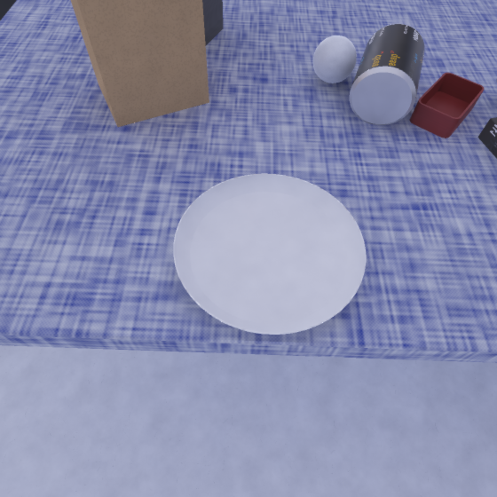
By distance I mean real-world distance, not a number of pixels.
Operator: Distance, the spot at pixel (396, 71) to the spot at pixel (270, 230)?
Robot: 8.9 inches
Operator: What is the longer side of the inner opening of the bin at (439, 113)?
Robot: 3.3 inches
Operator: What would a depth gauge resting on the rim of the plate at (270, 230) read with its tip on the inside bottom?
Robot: 0.5 inches
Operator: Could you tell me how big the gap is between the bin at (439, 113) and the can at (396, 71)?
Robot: 0.3 inches
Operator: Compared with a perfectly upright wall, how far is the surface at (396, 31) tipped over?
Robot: 80 deg
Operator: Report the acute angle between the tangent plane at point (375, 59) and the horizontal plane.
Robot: 33 deg
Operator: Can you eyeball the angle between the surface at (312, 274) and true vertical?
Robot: 90 deg
